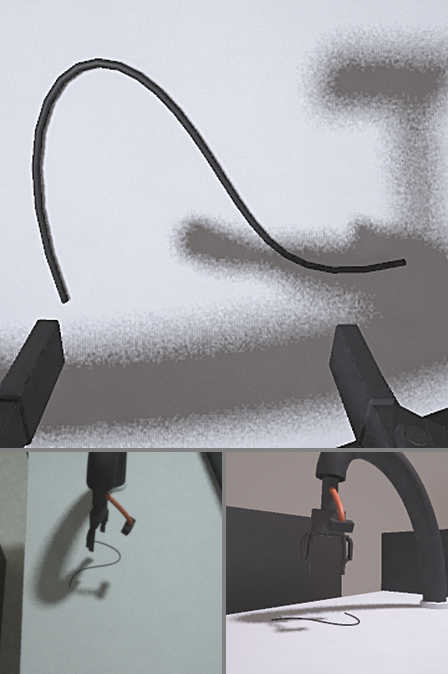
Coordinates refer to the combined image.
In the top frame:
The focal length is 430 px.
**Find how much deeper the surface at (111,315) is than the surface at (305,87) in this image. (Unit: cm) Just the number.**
5.6

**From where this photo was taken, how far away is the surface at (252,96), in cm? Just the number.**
21.2

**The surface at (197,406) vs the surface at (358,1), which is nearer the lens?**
surface at (358,1)

